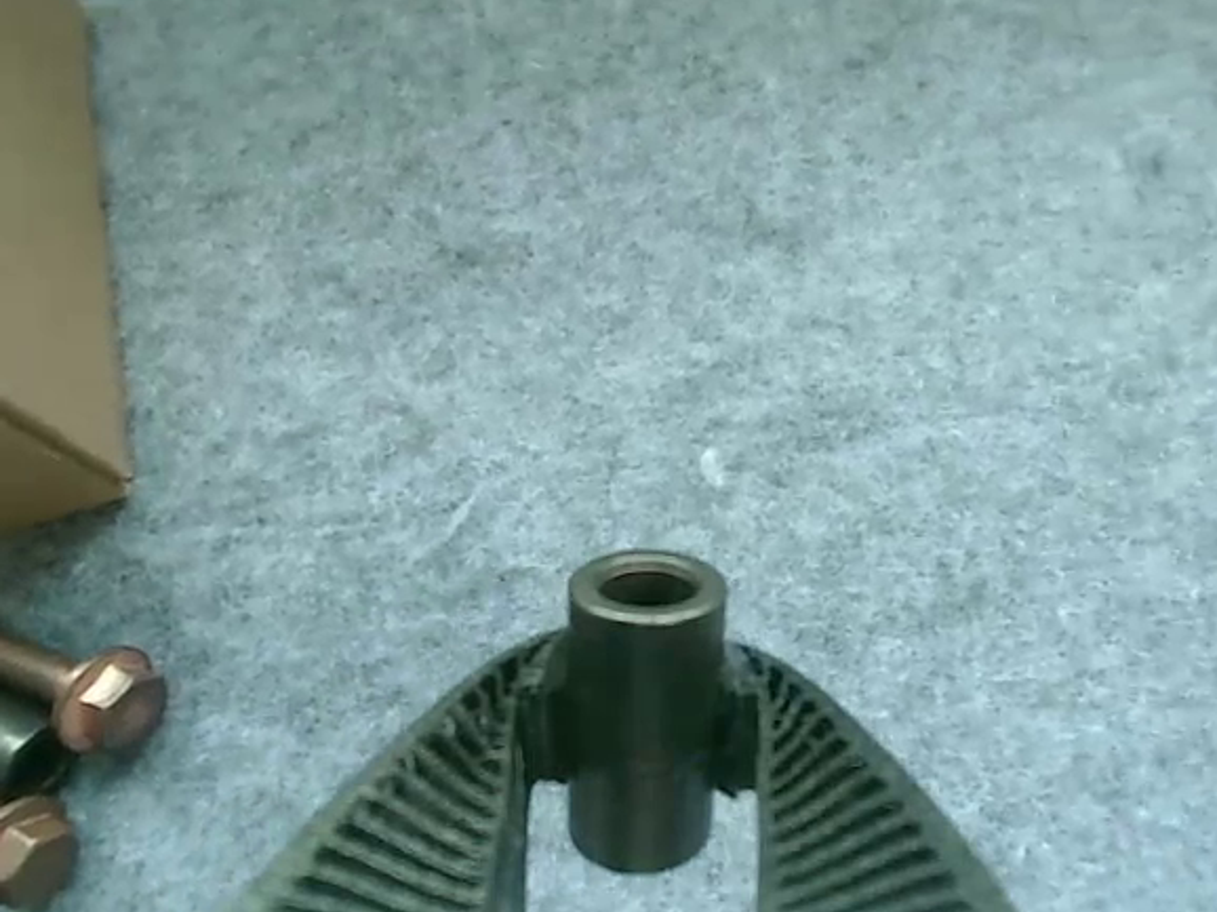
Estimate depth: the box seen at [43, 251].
19.8 cm.
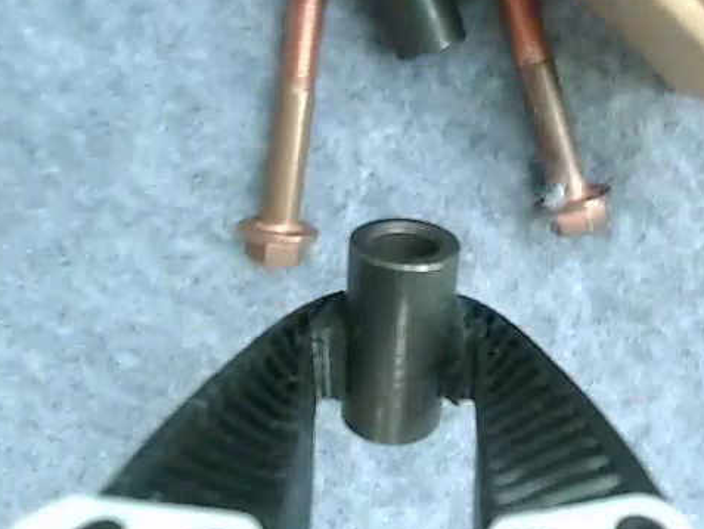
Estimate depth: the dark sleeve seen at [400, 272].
10.5 cm.
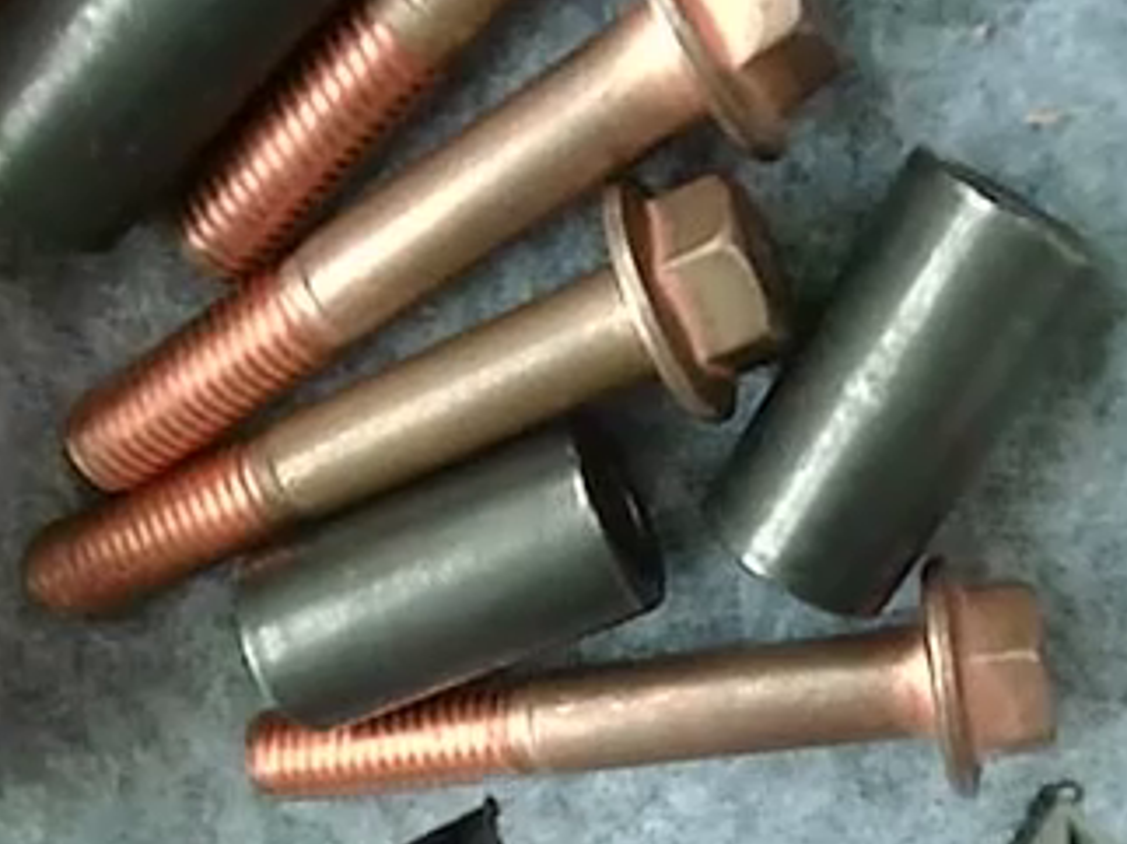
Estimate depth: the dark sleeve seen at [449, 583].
13.2 cm.
